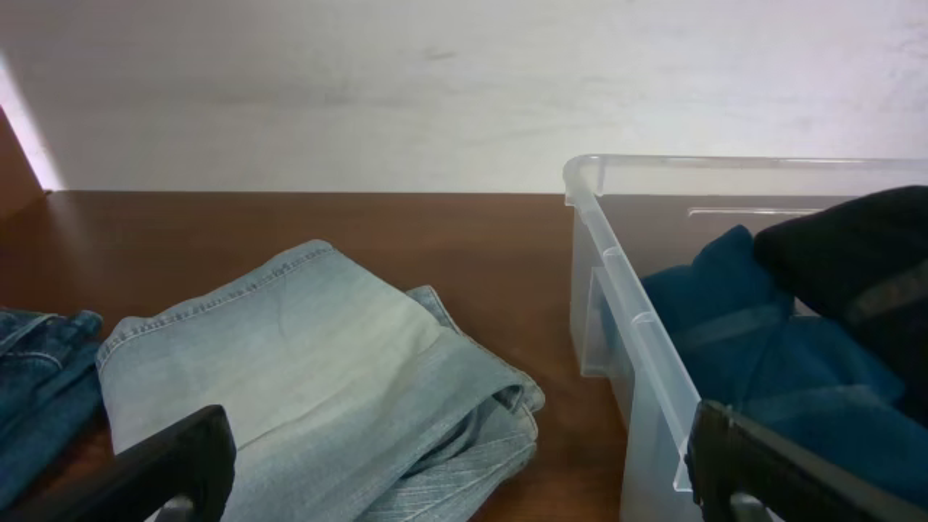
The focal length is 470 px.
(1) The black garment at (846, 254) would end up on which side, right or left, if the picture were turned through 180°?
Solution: left
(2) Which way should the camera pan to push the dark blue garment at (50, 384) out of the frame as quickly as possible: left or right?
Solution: right
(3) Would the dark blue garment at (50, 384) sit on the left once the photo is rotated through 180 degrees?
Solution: no
